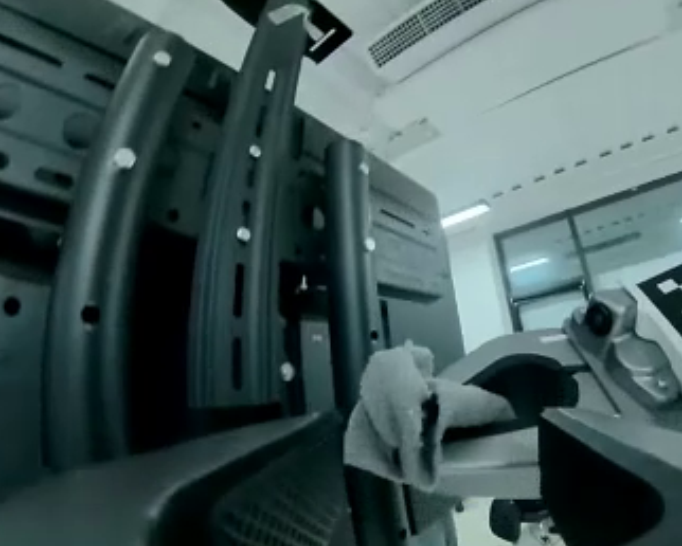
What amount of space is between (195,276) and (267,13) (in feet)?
1.202

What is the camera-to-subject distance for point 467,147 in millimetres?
2478

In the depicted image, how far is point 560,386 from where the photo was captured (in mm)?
133

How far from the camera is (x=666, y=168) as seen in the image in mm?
2099

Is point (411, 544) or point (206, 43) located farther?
point (206, 43)

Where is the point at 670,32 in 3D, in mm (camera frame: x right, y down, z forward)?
(1752, -1431, 902)

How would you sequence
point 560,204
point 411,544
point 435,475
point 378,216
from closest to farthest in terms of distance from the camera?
point 435,475
point 411,544
point 378,216
point 560,204

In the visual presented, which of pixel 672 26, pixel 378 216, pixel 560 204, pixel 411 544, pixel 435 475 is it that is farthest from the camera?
pixel 560 204

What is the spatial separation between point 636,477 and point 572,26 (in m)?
1.828

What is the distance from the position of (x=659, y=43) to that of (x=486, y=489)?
7.744 ft

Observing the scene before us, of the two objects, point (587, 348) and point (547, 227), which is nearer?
point (587, 348)

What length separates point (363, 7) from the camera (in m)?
1.361

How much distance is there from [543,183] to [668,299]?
3.669 m

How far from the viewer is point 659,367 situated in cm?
9.2

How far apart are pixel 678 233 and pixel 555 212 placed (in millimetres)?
1457

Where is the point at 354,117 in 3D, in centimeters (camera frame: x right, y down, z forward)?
(5.6, -109.4, 215.4)

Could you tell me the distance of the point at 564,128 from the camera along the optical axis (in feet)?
6.955

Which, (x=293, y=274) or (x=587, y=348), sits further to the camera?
(x=293, y=274)

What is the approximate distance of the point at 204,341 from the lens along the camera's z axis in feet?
0.804

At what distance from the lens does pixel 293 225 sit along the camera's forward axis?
0.339 m

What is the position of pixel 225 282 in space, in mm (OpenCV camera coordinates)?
(-94, 8, 270)

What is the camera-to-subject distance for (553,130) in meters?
2.159

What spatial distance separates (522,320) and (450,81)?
2938 mm
